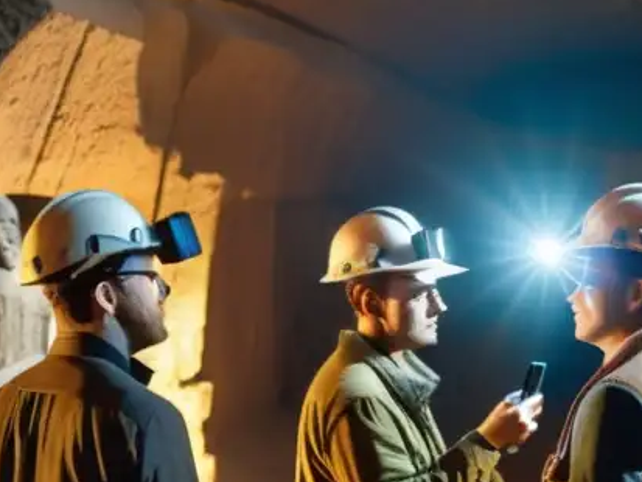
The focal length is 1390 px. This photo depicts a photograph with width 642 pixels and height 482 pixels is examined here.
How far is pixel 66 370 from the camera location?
288 cm

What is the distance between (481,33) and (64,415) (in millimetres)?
8980

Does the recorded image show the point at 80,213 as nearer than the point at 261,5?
Yes

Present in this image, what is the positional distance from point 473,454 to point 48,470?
110 cm

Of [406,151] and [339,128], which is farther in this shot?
[406,151]

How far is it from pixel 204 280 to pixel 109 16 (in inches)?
86.6

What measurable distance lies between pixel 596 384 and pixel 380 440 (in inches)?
24.2

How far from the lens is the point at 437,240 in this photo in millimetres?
3792

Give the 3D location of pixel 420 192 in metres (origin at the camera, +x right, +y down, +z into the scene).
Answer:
(0.91, -0.45, 12.66)

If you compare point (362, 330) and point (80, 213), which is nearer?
point (80, 213)

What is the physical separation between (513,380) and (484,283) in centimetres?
180

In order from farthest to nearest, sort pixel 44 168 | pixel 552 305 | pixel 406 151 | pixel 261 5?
pixel 552 305 > pixel 406 151 > pixel 261 5 > pixel 44 168

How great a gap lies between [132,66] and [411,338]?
3.10m

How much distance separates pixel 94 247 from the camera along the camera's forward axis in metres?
3.02

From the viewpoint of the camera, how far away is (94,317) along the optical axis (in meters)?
3.01

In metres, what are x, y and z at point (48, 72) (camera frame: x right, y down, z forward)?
(-1.12, -0.70, 5.80)

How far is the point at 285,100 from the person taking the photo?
28.1ft

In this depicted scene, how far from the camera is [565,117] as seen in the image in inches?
604

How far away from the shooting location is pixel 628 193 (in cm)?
330

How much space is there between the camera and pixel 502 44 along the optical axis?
1208cm

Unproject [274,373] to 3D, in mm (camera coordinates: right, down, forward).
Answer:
(-320, 921, 9628)

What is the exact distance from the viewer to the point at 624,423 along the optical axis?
291 cm

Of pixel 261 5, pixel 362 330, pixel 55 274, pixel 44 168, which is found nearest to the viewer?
pixel 55 274
